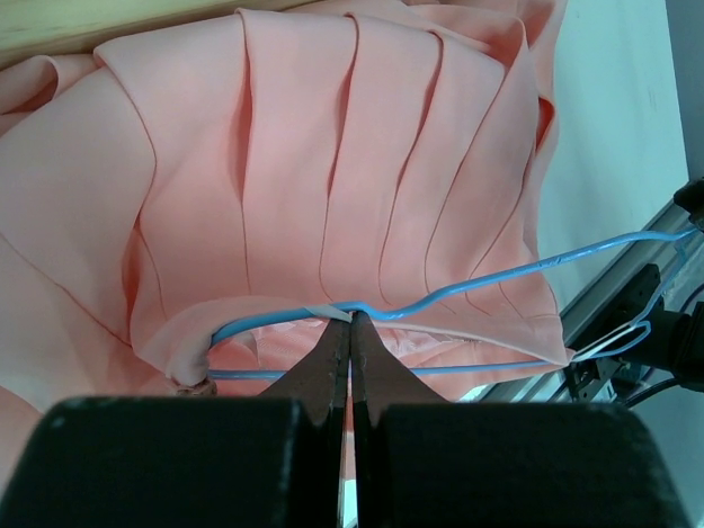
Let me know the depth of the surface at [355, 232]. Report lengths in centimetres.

22.9

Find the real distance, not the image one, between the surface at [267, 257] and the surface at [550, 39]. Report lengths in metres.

0.248

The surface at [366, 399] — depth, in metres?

0.077

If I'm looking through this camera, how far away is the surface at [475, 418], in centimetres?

3.4

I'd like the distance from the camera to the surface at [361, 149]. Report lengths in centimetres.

20.9

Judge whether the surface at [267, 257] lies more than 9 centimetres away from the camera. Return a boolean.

True

